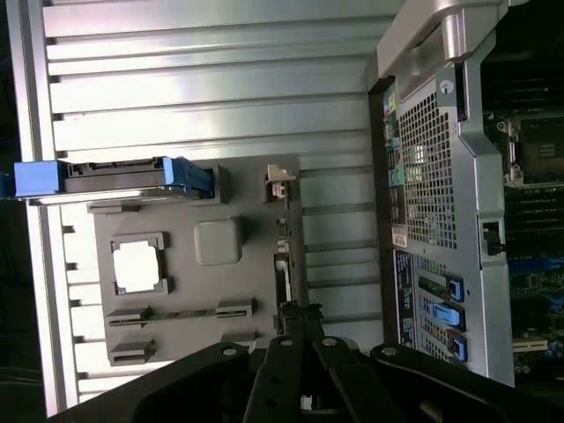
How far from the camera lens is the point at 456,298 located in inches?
9.01

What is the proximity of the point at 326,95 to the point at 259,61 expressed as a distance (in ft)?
0.261

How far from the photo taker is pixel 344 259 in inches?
14.62

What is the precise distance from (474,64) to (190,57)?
273 mm

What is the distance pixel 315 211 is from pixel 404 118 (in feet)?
0.416

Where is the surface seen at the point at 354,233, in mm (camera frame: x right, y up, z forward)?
(78, -19, 370)

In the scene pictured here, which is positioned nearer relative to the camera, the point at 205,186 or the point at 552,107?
the point at 205,186

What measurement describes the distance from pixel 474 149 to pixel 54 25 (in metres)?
0.425

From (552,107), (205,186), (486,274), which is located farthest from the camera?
(552,107)

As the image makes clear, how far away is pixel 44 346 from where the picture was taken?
0.370 m

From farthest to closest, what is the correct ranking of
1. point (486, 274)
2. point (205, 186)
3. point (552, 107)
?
point (552, 107) → point (205, 186) → point (486, 274)

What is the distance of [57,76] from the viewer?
14.46 inches

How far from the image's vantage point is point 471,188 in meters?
0.208

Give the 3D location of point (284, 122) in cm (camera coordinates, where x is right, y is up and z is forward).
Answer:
(0.3, 9.8, 36.7)

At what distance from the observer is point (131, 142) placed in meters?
0.368

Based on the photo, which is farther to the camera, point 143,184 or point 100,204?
point 100,204

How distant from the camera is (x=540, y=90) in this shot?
350 mm

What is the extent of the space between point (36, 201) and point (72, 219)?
0.537 feet

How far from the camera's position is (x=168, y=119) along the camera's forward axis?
367 mm

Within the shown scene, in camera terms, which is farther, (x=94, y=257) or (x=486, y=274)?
(x=94, y=257)

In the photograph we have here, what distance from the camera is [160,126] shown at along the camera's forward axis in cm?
36.7

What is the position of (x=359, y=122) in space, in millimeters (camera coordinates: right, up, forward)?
(83, 98, 366)

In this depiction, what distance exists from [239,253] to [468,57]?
0.628 ft
